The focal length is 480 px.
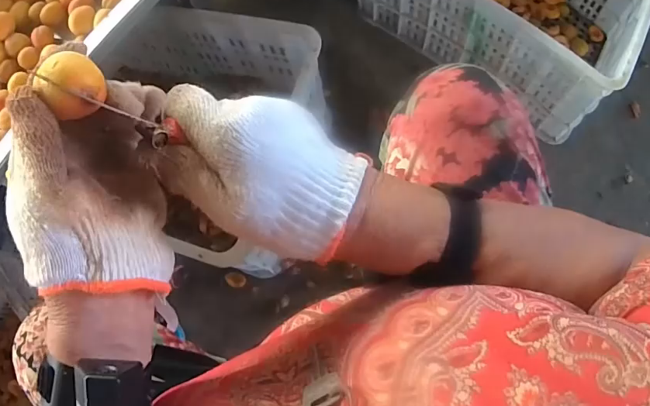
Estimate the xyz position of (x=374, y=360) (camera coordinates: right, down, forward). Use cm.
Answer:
(2.7, 7.9, 23.1)

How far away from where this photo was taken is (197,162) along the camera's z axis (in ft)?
0.79

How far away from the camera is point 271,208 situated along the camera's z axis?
240mm

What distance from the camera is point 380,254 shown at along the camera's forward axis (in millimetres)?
253

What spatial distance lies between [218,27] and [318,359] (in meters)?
0.59

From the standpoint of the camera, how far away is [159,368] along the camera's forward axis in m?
0.43

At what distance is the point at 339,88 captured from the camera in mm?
976

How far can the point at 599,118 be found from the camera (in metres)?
0.87

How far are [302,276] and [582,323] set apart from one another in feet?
2.19

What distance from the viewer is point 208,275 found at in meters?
0.86

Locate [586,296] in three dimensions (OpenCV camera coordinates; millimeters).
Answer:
(163, 57, 257)

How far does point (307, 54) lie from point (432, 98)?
30.7 centimetres

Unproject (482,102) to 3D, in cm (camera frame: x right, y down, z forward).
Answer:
(13.3, -8.1, 37.6)

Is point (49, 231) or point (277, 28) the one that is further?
point (277, 28)

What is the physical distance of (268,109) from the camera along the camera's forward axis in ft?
0.81

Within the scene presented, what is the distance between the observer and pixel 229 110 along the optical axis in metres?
0.24

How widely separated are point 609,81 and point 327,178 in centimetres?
57.6

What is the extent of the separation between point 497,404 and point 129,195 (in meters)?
0.21

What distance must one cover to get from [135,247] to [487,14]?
667 mm
